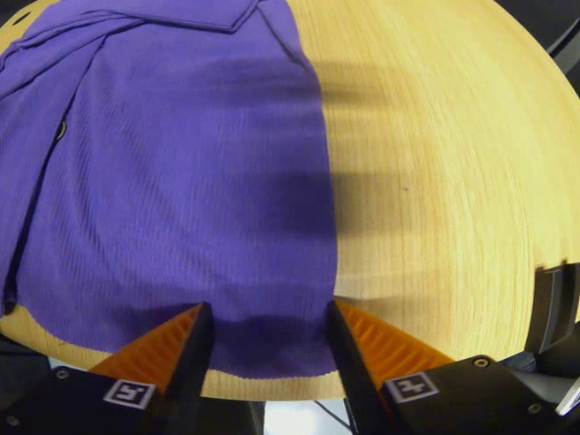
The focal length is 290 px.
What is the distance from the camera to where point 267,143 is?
156mm

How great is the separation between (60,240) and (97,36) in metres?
0.21

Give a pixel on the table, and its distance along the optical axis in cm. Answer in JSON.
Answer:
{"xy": [470, 144], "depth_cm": 17.2}

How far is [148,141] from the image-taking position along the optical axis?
150 mm

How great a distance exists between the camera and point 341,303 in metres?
0.14

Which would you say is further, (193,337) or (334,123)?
(334,123)

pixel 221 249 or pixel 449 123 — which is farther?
pixel 449 123

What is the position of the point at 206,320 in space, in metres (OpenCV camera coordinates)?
(-0.040, 0.058, 0.127)

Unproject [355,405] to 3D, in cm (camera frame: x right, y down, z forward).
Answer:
(2.7, 8.0, 8.3)

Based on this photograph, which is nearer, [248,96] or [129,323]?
[129,323]

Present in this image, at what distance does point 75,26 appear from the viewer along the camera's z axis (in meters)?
0.16

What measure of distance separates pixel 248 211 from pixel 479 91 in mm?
229

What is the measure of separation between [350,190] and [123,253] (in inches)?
5.28

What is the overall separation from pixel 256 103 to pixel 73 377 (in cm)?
18.2

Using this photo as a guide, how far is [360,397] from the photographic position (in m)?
0.08

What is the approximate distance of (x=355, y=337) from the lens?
112 mm

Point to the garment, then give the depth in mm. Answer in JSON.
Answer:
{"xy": [170, 171], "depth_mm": 148}

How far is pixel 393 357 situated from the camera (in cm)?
9.4

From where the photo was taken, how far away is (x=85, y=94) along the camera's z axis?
0.15m
